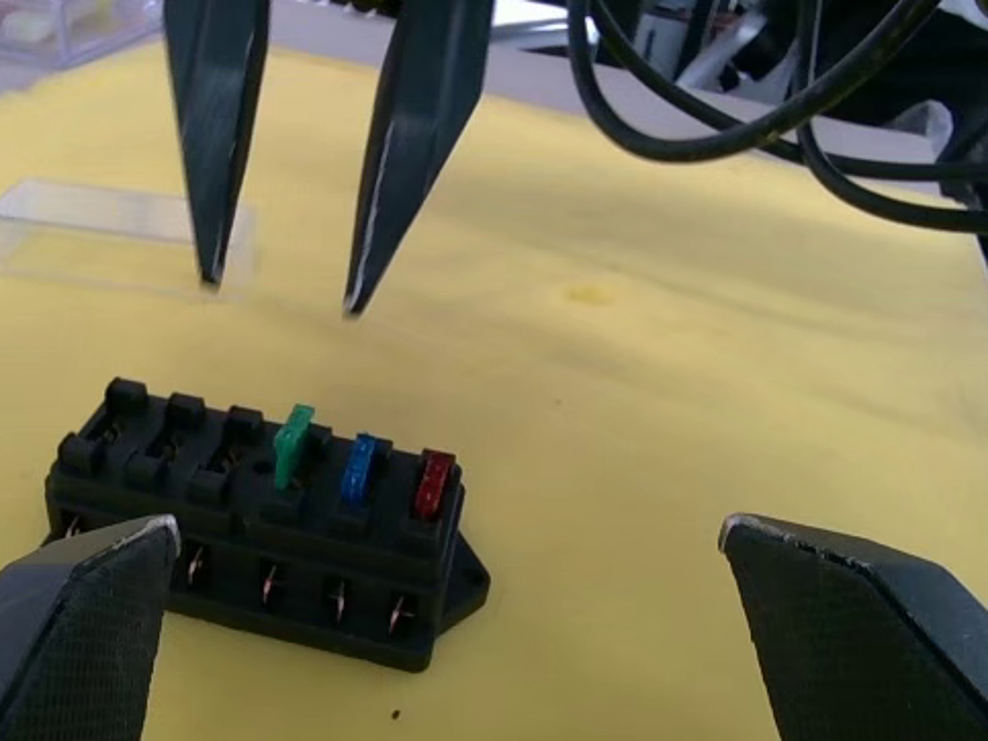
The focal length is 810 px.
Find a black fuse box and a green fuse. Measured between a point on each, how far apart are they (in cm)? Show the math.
Black fuse box: at (336, 551), depth ≈ 17.3 cm
Green fuse: at (289, 439), depth ≈ 17.9 cm
Offset across the image ≈ 2.7 cm
Depth offset = 17.9 - 17.3 = 0.6 cm
Straight-line distance = √(offset across the image² + depth offset²) = √(2.7² + 0.6²) = 2.8 cm
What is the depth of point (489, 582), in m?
0.195
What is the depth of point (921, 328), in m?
0.347
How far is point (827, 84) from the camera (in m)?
0.178
